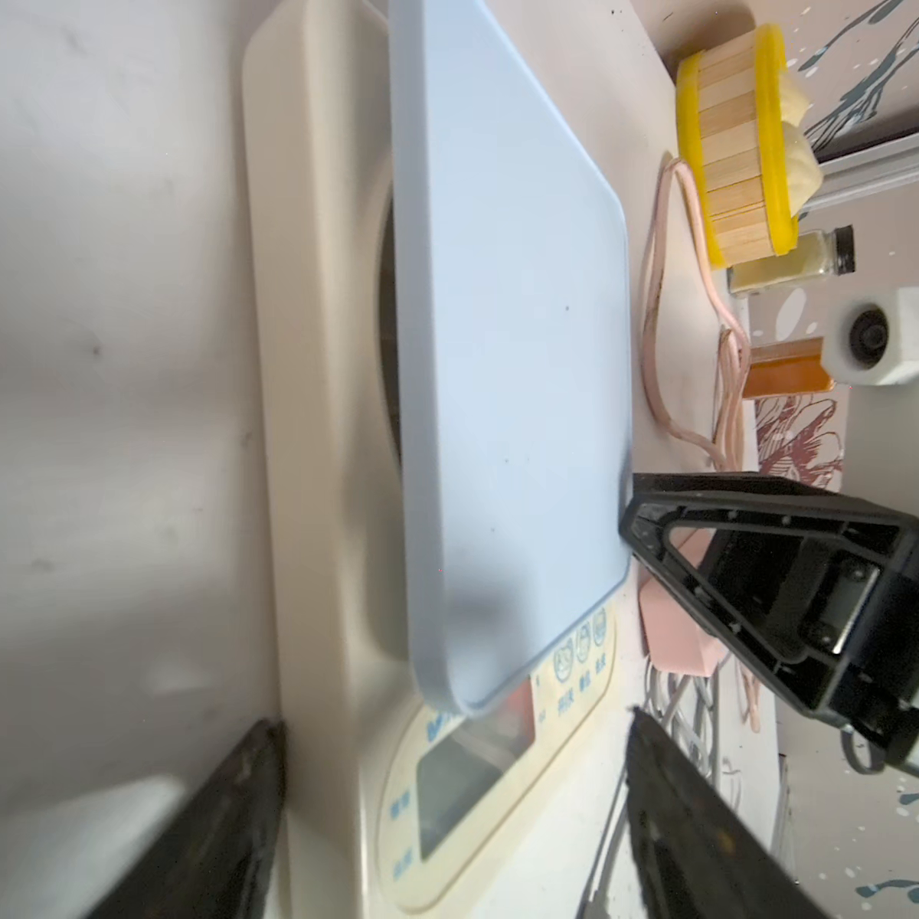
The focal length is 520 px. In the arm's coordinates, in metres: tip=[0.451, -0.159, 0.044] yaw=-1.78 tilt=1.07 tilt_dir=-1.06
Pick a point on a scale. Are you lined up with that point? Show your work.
Scale: pixel (317, 460)
Spot straight below the gripper: (419, 734)
Offset right in the image ≈ -0.025 m
Offset up in the image ≈ 0.047 m
Image right, in the arm's axes = (cos(yaw), sin(yaw)) = (cos(-1.78), sin(-1.78)) = (-0.208, -0.978)
Image up, in the arm's axes = (-sin(yaw), cos(yaw)) = (0.978, -0.208)
Move = offset right × image right + offset up × image up = -0.025 × (-0.208, -0.978) + 0.047 × (0.978, -0.208) = (0.051, 0.015) m
Goal = tip + move = (0.451, -0.159) + (0.051, 0.015) = (0.502, -0.144) m
Distance to move = √(0.051² + 0.015²) = 0.053 m
Lined up (within 0.02 m)? 0.053 ≥ 0.02, so no
